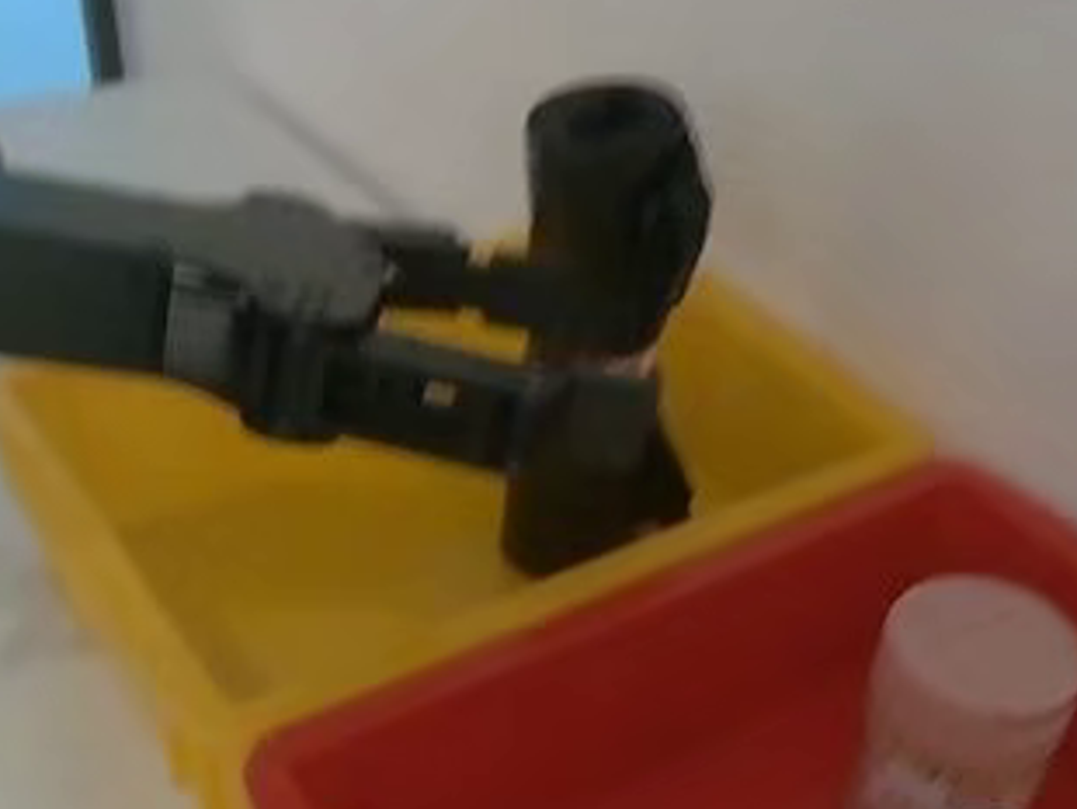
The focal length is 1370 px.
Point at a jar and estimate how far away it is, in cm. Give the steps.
Position in the image: (984, 668)
Opposite edges: (871, 719), (1047, 762)
Apparent size = sqrt((1047 - 871)**2 + (762 - 719)**2) = 181 px
Actual size ~ 4.3 cm
Depth = focal length * actual size / apparent size = 1370 * 4.3 / 181 = 32.5 cm
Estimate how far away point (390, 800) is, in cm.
33.2
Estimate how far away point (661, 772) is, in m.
0.396
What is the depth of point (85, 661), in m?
0.411
